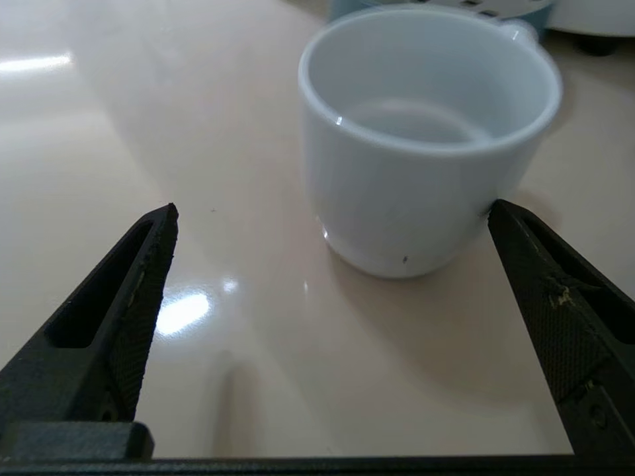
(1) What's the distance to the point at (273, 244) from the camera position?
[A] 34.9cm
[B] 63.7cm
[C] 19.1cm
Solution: C
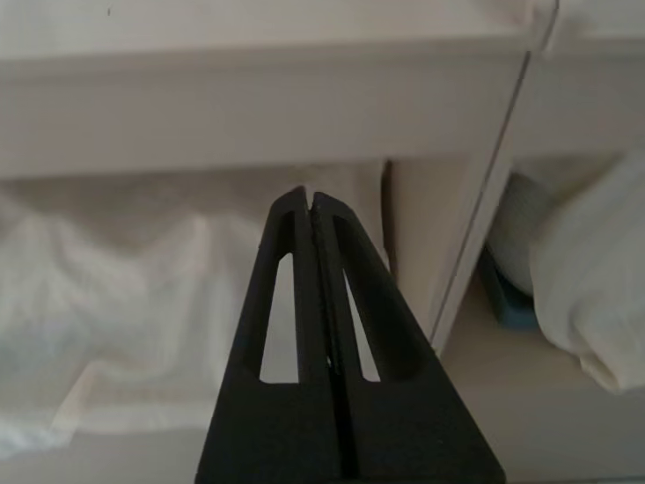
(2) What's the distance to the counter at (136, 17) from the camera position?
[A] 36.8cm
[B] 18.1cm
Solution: A
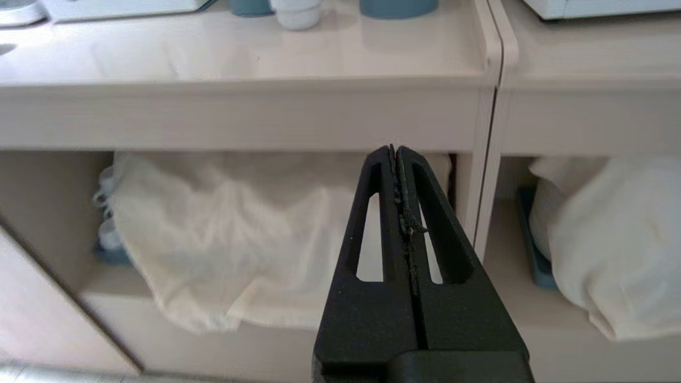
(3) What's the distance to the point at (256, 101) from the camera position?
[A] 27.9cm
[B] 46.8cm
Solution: B
